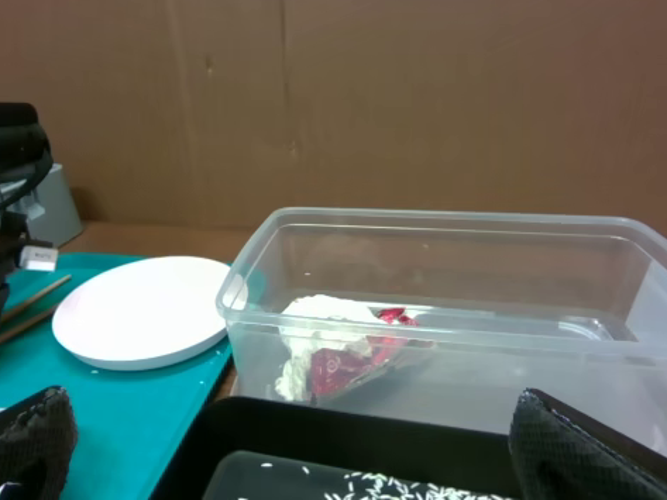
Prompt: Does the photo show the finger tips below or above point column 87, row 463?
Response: above

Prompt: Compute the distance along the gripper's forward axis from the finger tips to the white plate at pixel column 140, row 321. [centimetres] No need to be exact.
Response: roughly 30 centimeters

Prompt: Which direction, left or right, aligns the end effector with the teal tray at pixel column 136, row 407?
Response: left

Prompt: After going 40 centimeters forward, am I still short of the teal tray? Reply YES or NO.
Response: NO

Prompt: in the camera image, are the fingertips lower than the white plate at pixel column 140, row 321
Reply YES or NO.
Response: YES

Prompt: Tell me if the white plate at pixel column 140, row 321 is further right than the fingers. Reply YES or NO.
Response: NO

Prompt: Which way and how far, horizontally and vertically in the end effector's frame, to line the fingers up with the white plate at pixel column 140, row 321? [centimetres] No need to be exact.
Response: 15 centimeters to the left / 18 centimeters down

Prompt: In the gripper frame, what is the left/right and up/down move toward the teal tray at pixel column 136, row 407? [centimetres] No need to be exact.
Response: 12 centimeters to the left / 19 centimeters down

